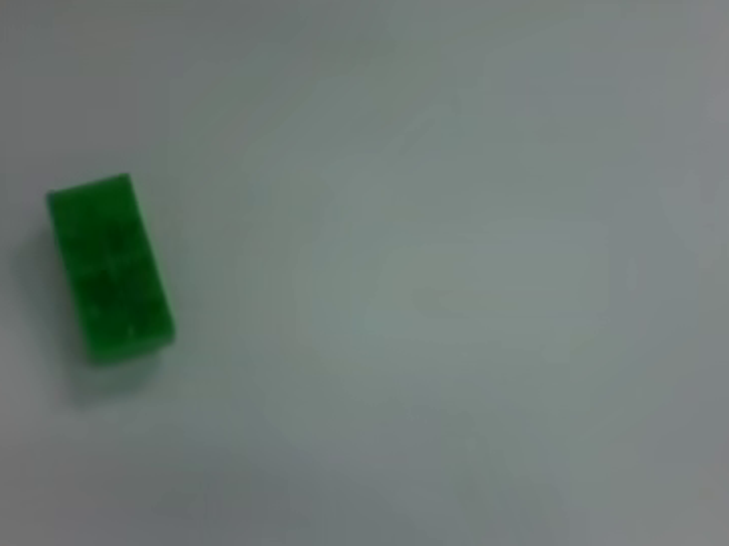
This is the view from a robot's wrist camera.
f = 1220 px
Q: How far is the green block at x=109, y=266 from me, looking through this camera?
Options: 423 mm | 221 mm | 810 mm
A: 221 mm
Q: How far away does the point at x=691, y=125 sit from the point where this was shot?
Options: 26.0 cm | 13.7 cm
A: 26.0 cm
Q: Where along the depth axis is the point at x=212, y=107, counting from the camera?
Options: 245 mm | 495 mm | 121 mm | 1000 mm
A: 245 mm
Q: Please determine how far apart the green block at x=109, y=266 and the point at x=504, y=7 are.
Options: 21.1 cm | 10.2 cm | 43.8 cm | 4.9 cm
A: 10.2 cm
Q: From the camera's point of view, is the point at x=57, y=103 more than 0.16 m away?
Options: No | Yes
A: Yes
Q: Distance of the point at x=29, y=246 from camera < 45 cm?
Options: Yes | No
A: Yes
